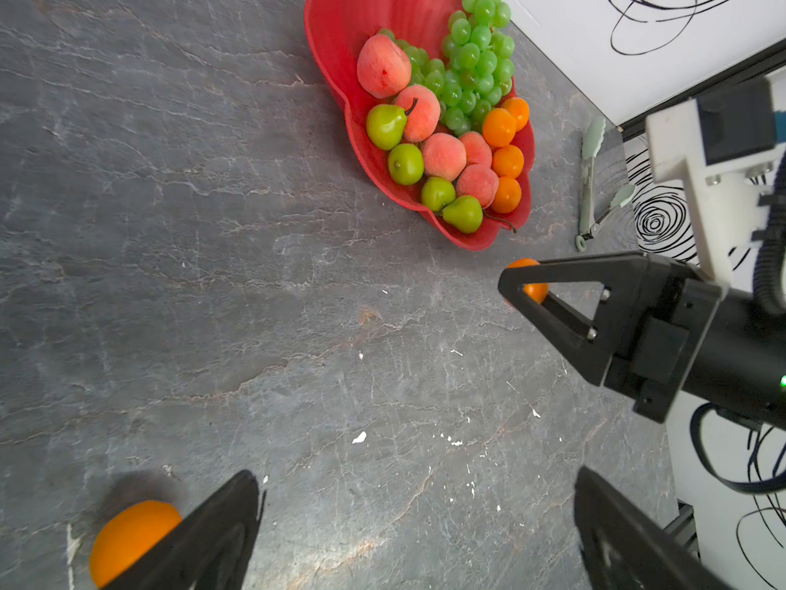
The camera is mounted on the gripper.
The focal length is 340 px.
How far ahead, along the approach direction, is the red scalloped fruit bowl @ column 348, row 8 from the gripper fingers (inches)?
Around 10.4 inches forward.
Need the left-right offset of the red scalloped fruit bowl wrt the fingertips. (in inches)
Probably 2.1 inches to the left.
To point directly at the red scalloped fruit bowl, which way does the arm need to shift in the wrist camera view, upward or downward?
Head up to aim at the red scalloped fruit bowl.
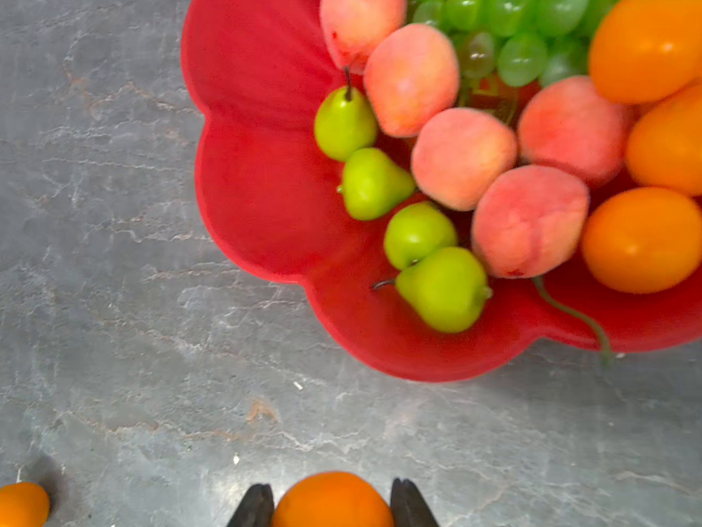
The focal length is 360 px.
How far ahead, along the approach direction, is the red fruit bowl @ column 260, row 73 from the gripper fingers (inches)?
Around 6.0 inches forward.
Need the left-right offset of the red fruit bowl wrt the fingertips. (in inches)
Probably 1.5 inches to the left.
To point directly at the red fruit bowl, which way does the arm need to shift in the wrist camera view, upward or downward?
Head up to aim at the red fruit bowl.
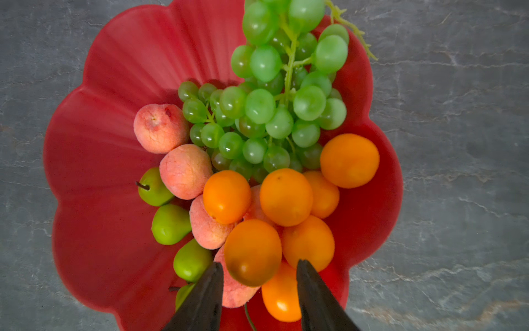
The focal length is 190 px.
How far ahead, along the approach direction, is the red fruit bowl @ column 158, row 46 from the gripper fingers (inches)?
Around 4.6 inches forward.
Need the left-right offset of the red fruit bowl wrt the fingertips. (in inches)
Probably 3.4 inches to the left.
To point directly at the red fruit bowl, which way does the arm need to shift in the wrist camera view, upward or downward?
Head up to aim at the red fruit bowl.
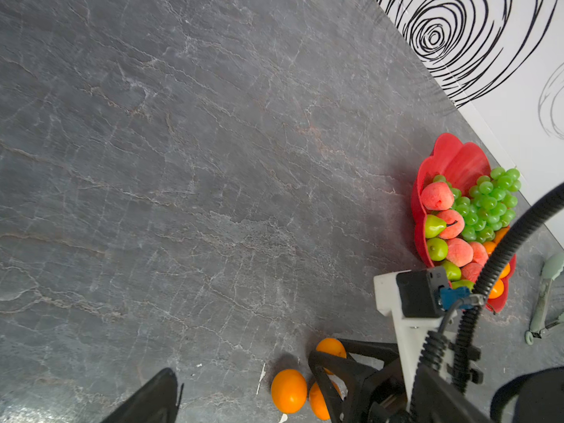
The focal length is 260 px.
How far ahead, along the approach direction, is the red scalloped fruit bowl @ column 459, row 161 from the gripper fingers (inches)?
Around 14.3 inches forward.
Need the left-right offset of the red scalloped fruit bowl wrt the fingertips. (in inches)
Probably 10.5 inches to the right.
